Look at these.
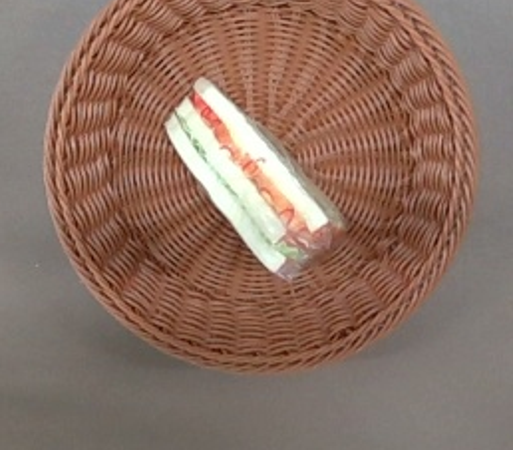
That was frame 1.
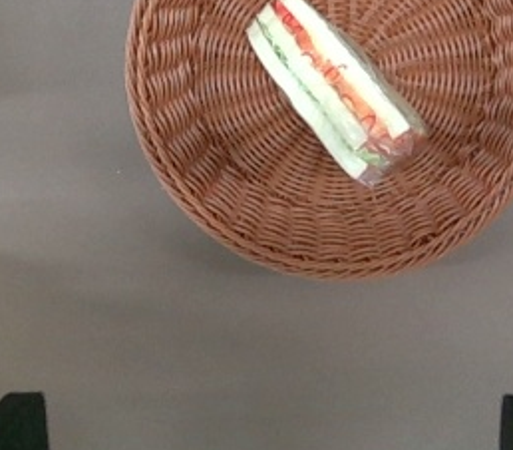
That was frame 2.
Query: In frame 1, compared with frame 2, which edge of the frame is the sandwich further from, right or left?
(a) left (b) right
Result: b
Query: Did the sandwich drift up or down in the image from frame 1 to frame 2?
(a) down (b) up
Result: b
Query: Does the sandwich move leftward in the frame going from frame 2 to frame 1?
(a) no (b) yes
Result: b
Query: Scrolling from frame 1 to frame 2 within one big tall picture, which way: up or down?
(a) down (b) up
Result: a
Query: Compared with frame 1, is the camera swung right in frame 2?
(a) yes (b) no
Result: b
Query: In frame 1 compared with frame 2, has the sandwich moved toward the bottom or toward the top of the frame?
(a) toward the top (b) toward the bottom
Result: b
